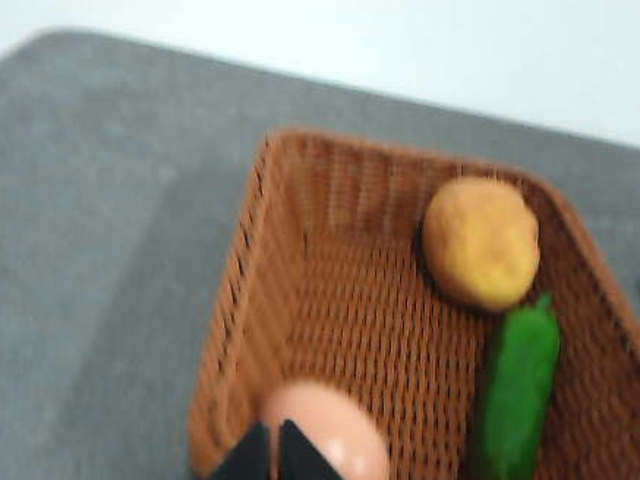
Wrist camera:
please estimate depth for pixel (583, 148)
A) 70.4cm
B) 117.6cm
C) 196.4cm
A
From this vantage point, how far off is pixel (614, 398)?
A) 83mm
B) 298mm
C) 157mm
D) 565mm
B
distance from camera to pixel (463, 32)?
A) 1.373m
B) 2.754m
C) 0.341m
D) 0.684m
D
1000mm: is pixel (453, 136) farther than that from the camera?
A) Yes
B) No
B
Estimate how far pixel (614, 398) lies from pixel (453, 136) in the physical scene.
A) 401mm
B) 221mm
A
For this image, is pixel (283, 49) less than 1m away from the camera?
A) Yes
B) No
A
